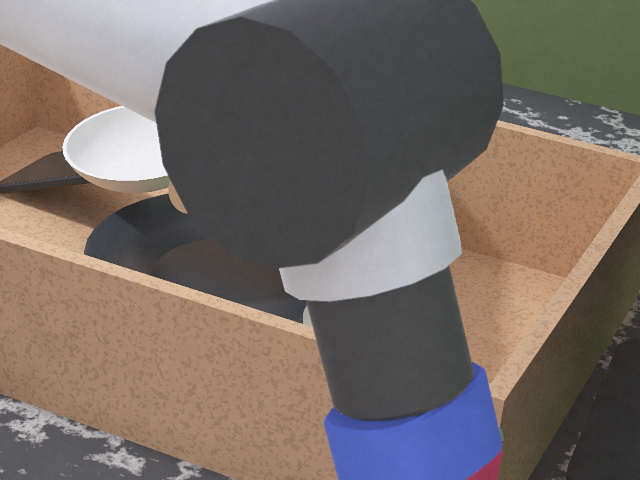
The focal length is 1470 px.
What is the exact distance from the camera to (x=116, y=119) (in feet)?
3.935

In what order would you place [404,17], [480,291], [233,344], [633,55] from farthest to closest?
[633,55] > [480,291] > [233,344] > [404,17]

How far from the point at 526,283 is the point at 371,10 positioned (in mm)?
669

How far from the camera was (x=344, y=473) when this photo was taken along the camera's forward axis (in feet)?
2.061

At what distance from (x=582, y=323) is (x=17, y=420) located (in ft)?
1.270

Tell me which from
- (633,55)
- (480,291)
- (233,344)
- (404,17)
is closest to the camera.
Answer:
(404,17)

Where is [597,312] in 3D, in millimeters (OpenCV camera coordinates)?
(198, 52, 1052)

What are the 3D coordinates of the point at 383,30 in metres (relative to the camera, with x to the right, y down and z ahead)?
(0.024, -0.081, 0.568)

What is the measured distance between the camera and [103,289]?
0.934 m

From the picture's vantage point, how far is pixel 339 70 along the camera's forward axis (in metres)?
0.535

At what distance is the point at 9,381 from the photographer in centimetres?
100.2

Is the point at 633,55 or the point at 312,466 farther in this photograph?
the point at 633,55

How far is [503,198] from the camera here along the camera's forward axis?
48.23 inches

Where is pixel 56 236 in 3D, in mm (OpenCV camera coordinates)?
(-217, -3, 1215)

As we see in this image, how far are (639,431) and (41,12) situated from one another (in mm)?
567

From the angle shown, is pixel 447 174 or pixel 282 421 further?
pixel 282 421

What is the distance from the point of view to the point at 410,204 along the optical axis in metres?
0.585

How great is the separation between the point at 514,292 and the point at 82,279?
0.404 meters

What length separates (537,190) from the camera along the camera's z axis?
47.60 inches

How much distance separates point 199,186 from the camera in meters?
0.589

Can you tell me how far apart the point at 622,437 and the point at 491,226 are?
0.915ft

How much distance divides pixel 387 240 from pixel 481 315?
1.928ft
